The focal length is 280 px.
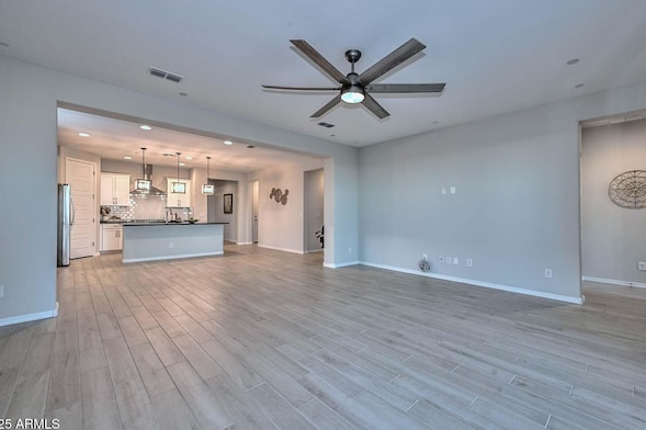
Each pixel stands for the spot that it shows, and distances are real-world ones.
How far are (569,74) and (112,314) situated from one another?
19.4 ft

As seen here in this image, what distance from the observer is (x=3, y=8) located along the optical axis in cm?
224

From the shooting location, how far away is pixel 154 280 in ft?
16.7

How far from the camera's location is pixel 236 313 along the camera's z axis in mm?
3423

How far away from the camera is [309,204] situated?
8.55 metres

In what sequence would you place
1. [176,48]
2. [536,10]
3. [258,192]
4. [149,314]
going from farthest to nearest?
1. [258,192]
2. [149,314]
3. [176,48]
4. [536,10]

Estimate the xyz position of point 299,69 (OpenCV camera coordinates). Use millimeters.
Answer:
(-240, -1548, 3002)

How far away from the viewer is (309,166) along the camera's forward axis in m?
8.06

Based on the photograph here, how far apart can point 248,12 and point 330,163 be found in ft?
13.8

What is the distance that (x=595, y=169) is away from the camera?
4799 millimetres

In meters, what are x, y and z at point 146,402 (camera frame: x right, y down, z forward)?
(-1.11, 1.18, 1.84)

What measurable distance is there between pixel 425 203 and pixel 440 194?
34cm

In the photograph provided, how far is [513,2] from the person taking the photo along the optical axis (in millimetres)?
2034

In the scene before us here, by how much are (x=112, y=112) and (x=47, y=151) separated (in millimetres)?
795

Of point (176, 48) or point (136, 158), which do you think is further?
point (136, 158)

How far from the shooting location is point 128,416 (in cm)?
171

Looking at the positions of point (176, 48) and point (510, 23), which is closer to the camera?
point (510, 23)

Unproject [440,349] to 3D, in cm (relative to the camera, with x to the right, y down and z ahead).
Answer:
(104, 119, 249)

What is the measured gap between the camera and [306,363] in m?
2.29

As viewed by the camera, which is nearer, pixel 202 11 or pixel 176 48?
pixel 202 11

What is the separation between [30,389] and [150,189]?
6.71 metres

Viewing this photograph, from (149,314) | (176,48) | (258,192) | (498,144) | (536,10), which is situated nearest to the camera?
(536,10)

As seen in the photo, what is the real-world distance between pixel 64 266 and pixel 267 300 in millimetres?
5319
